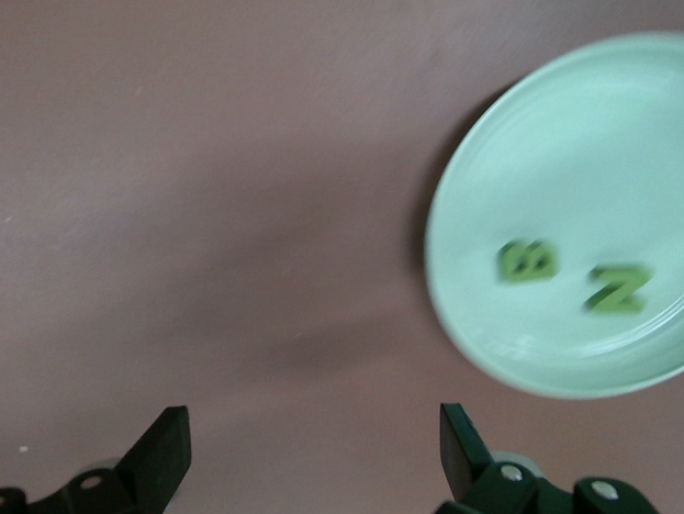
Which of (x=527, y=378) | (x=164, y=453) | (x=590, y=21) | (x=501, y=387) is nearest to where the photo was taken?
(x=164, y=453)

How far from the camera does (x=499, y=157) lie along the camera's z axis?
0.236 meters

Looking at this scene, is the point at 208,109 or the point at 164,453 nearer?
the point at 164,453

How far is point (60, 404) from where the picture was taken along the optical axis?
0.301 m

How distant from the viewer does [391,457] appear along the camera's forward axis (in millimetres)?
308

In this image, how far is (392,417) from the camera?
0.974 feet

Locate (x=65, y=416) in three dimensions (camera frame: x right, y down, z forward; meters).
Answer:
(-0.200, 0.116, 0.304)

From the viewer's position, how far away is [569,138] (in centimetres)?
23.3

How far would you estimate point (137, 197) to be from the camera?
254mm

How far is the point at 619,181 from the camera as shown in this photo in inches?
9.43

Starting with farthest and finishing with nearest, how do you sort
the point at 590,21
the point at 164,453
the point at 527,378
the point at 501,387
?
the point at 501,387, the point at 527,378, the point at 590,21, the point at 164,453

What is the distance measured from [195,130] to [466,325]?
19.4 centimetres

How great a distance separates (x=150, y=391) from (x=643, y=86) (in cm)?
35.4

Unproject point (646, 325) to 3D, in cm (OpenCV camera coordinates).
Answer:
(19.0, 4.3, 26.3)

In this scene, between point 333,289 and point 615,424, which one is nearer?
point 333,289

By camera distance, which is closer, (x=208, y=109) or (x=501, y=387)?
(x=208, y=109)

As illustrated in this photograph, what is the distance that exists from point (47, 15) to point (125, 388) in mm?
231

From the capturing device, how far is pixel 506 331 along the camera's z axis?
0.865 ft

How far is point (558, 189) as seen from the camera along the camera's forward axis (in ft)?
0.795

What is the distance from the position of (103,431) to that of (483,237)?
298 millimetres

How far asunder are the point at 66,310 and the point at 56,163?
96 mm

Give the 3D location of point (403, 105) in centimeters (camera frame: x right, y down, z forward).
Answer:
(3.4, -8.3, 23.4)

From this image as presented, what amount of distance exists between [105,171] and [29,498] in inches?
10.70
